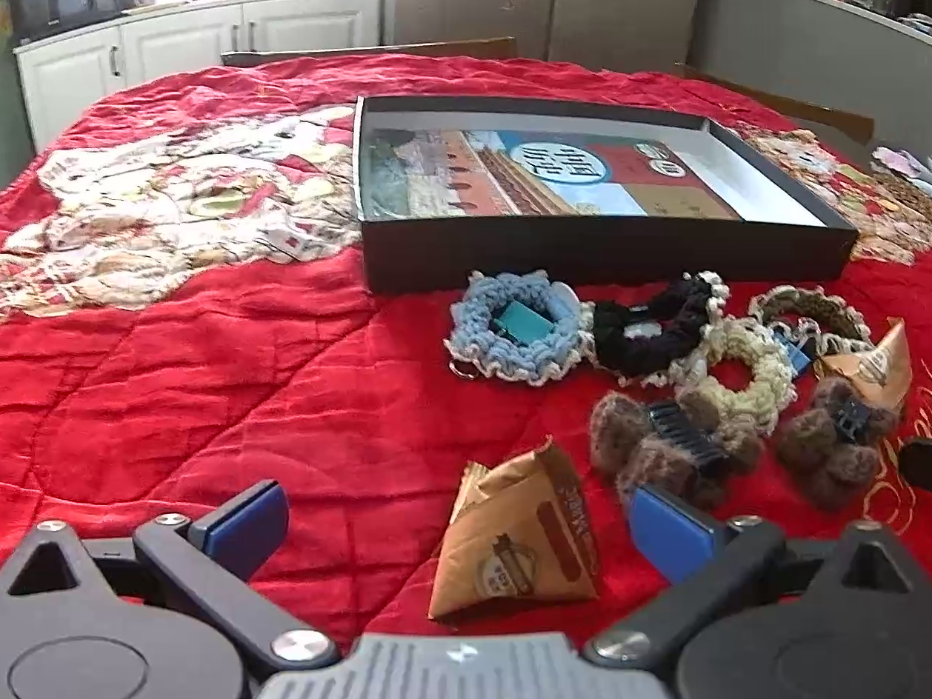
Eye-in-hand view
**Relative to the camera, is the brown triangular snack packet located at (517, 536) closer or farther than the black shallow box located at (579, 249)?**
Closer

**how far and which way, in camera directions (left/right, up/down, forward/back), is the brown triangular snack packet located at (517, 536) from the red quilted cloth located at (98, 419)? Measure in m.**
Right by 0.170 m, down by 0.021 m and back by 0.054 m

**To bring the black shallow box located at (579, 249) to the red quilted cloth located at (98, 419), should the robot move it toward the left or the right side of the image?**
Left

